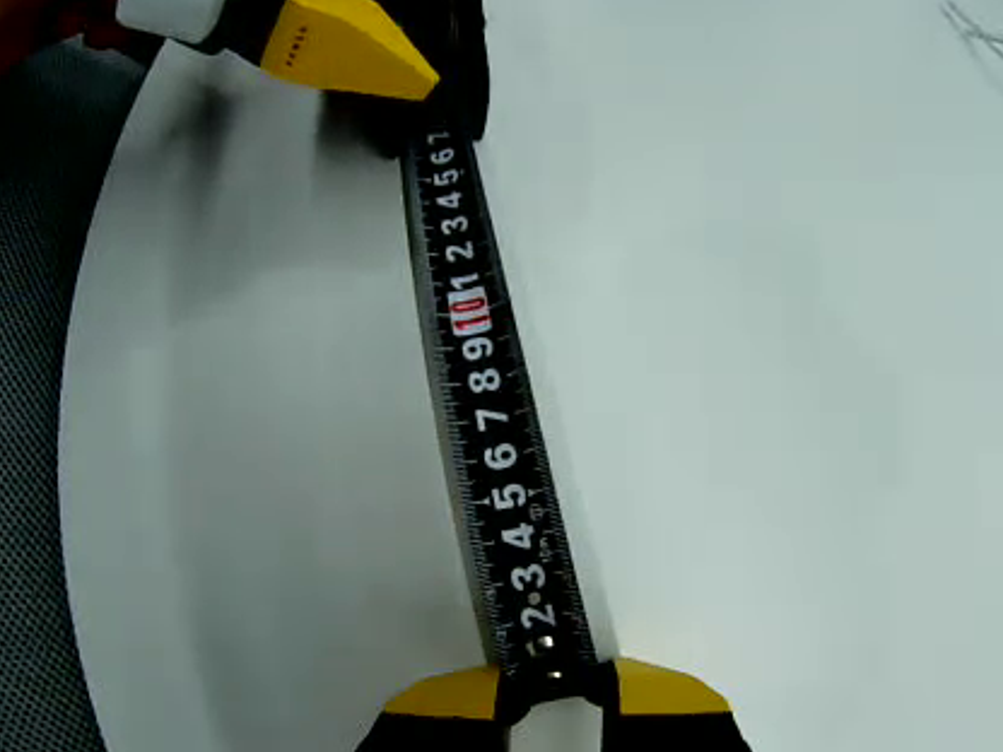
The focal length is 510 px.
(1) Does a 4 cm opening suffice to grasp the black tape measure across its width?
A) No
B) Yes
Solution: B
